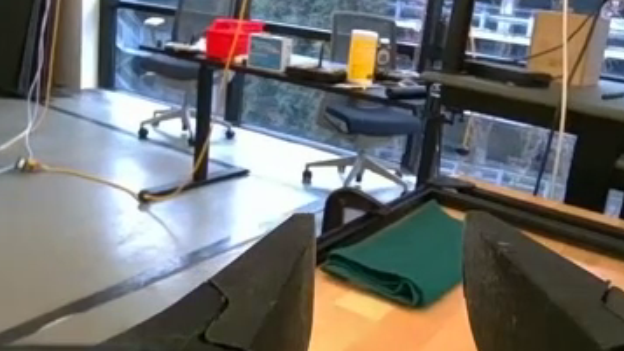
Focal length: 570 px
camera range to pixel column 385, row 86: 2044 mm.
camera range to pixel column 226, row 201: 2657 mm.
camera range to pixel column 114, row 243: 2172 mm.
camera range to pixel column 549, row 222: 762 mm.
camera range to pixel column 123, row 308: 1783 mm.
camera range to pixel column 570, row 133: 1022 mm.
